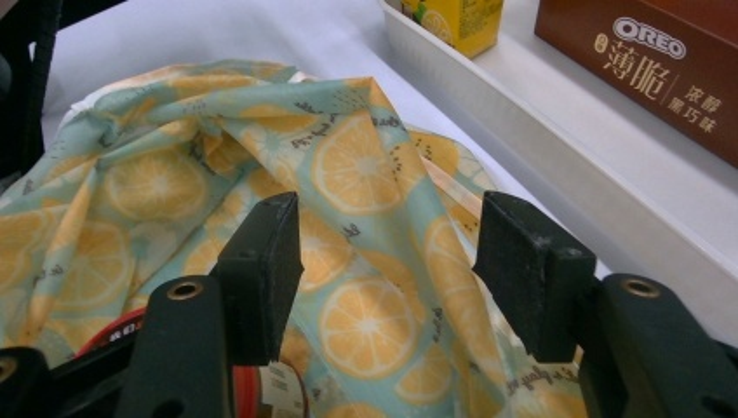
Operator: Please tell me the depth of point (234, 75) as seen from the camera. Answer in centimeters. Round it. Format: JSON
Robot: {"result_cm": 20}
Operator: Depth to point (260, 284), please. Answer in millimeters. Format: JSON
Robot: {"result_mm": 69}
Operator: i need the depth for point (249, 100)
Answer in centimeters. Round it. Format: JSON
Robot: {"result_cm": 19}
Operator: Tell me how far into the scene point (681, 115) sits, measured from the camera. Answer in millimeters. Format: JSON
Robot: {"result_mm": 203}
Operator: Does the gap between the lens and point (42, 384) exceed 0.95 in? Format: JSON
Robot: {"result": true}
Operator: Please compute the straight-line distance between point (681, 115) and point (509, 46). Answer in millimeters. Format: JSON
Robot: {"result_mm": 118}
